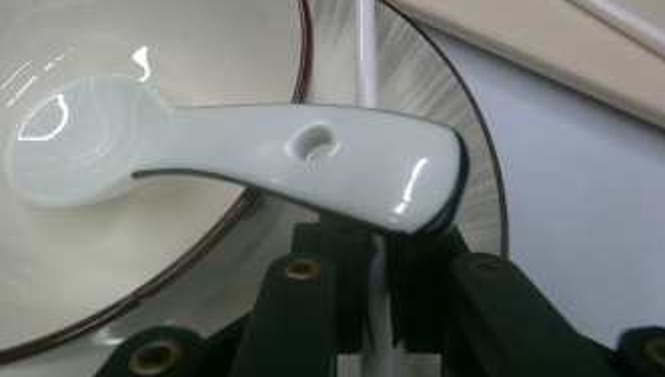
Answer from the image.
is the white ceramic spoon located at (235, 147) more distant from the lens than the ribbed plate located at (449, 91) no
Does the beige tray located at (605, 73) or the thin white chopstick located at (365, 43) sit farther from the camera? Tell me briefly. The beige tray is the more distant one.
Depth estimate for the surface at (395, 189), please. Tell me briefly. Approximately 5.6 cm.
Guess how far the surface at (19, 59) is from the lens. Tell me briefly. Around 11.8 cm.
How far away from the viewer does the surface at (133, 219) sit? Tell me briefly. The surface at (133, 219) sits about 13.1 cm away.
